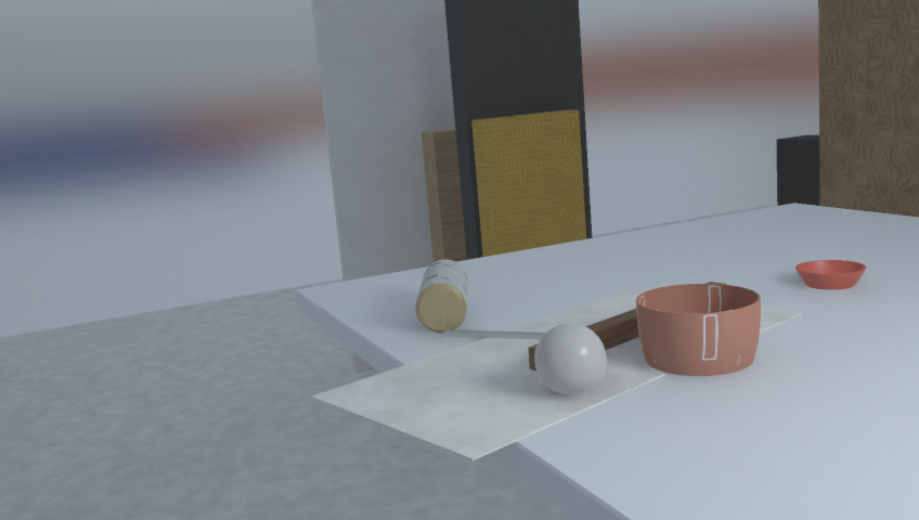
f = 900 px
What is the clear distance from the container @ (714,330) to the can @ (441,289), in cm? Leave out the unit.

20.1

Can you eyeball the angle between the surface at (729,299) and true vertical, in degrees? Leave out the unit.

1

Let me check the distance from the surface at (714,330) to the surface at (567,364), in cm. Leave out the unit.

12.8

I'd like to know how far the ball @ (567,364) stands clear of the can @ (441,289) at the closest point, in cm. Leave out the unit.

19.7

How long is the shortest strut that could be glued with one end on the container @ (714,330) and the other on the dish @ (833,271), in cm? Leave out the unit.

21.4

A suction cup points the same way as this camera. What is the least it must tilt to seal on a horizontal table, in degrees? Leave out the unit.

79

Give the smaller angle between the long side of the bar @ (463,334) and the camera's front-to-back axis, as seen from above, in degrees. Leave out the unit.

66

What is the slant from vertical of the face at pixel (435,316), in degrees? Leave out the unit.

0

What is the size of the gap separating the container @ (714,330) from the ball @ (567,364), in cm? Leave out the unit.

5.2

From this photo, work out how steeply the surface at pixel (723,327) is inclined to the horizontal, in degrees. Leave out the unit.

88

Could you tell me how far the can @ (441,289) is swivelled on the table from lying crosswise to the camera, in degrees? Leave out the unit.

89

